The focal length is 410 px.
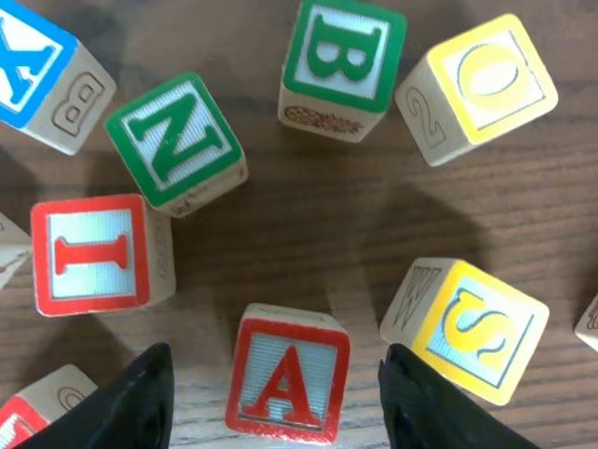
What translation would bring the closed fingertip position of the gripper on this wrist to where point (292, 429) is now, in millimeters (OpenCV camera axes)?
(5, 19, 9)

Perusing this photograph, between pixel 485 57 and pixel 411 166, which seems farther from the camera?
pixel 411 166

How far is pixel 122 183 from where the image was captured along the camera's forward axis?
13.4cm

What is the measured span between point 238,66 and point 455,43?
2.75 inches

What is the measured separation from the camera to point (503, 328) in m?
0.110

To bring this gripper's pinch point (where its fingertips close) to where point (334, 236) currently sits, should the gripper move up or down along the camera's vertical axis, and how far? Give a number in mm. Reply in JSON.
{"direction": "up", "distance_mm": 30}

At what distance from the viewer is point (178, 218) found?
135 mm

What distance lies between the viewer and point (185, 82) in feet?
0.358

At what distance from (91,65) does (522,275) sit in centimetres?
15.6

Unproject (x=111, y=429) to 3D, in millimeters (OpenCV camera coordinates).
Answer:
(-29, 32, 61)

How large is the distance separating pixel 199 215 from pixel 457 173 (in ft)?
0.297

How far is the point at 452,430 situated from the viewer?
0.202ft

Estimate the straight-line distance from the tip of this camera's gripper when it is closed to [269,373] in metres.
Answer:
0.010

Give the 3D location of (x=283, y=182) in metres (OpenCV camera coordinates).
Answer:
(-0.006, -0.014, 0.139)

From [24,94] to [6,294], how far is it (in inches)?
2.67

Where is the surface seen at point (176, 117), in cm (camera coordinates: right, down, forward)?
(-3.3, -2.9, 10.8)

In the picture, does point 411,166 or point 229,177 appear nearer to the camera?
point 229,177

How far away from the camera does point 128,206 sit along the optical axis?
0.105 meters

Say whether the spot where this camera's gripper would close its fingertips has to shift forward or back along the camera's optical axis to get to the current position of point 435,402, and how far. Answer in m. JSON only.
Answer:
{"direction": "back", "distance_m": 0.027}

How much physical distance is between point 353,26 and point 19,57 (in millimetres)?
92

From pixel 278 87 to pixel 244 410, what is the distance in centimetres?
10.3

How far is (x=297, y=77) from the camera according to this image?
11.1cm

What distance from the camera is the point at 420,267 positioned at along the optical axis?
0.430 feet

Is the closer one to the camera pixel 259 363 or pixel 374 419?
pixel 259 363

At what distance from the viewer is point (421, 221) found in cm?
14.2
